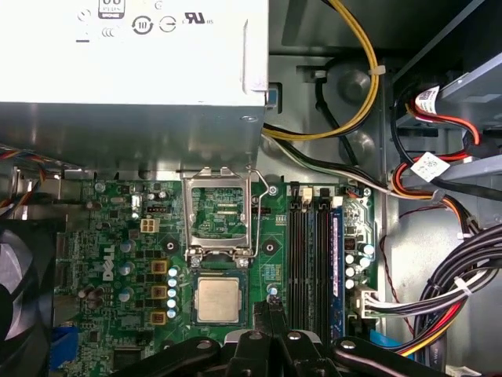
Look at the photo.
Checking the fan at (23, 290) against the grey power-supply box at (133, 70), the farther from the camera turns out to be the fan.
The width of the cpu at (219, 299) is 3.4cm.
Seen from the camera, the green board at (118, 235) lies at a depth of 23.6cm.
